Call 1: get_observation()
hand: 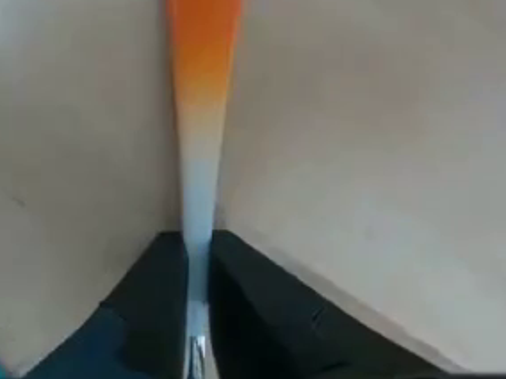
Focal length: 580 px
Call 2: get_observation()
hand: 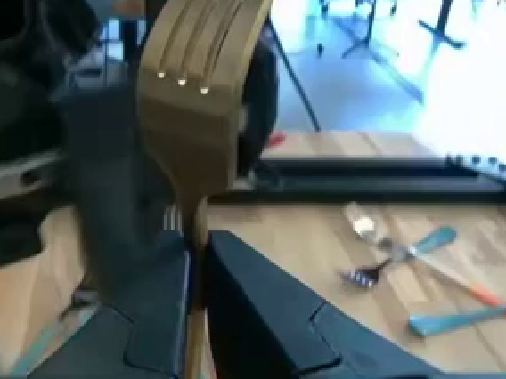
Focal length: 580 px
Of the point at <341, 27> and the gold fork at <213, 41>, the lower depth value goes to the gold fork at <213, 41>.
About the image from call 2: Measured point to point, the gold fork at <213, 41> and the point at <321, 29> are 4.494 m apart.
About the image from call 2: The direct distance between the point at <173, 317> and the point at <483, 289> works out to 0.518 m.
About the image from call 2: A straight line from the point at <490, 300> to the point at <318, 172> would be 0.221 m long.
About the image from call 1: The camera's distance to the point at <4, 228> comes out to 0.084 m.
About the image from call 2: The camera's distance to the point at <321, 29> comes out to 4.404 m.
